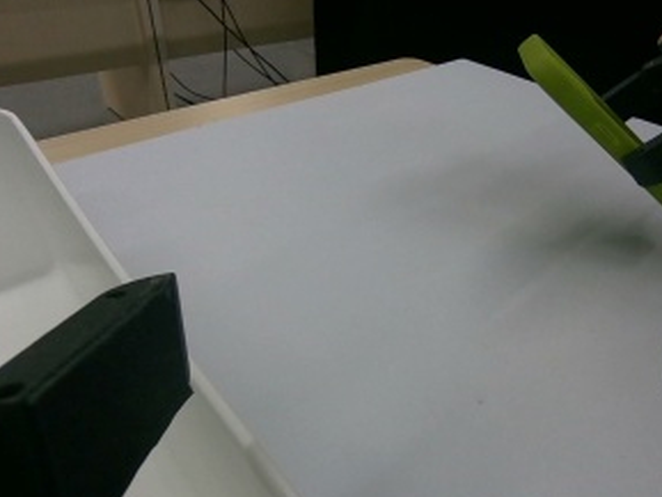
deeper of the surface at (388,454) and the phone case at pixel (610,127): the phone case at pixel (610,127)
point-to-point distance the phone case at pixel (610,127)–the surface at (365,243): 164 mm
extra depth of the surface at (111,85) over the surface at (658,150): 1781 mm
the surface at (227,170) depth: 412 mm
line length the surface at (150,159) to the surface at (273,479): 365 mm
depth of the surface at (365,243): 336 mm
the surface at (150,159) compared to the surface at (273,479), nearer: the surface at (273,479)
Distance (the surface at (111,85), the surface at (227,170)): 1877 mm
